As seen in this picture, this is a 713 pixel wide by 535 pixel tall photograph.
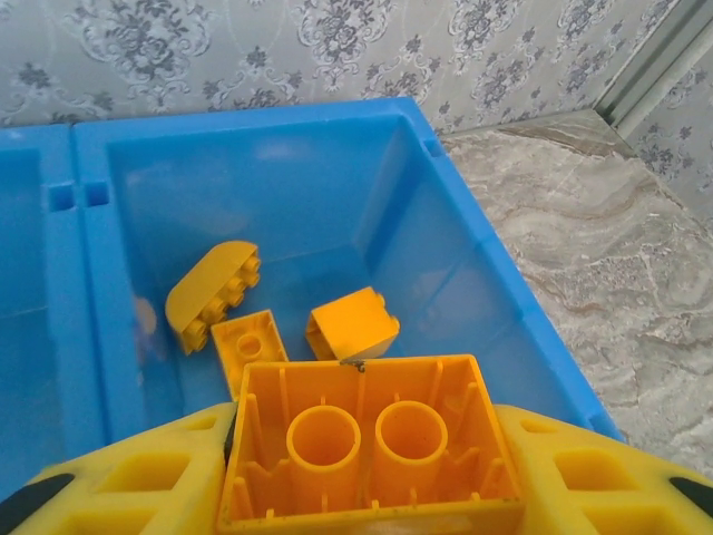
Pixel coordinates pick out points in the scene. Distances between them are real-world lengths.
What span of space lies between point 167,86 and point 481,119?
0.294 metres

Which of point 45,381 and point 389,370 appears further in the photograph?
point 45,381

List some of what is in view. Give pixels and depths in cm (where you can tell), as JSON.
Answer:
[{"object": "blue bin", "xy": [467, 234], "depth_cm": 18.7}, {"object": "orange brick", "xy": [374, 440]}, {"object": "small block", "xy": [352, 323], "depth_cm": 23.4}]

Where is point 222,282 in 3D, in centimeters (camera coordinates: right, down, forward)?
(-7.4, 0.8, 23.0)

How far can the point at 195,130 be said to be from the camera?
17.8 centimetres

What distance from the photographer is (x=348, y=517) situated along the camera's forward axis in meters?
0.064

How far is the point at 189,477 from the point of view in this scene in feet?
0.205

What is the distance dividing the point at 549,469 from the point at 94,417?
11.4 cm

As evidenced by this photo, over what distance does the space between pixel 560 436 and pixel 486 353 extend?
0.389 ft

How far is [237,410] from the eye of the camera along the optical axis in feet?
0.269

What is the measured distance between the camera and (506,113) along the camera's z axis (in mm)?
439

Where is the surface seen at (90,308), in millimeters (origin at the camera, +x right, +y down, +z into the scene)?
(-83, 12, 133)

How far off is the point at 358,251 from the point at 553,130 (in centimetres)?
26.9

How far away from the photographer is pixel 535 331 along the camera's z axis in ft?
0.540

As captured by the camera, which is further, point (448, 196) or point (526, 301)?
point (448, 196)

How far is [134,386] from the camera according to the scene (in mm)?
124

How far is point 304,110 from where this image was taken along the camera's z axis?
0.198 meters

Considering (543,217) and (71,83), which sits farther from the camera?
(543,217)
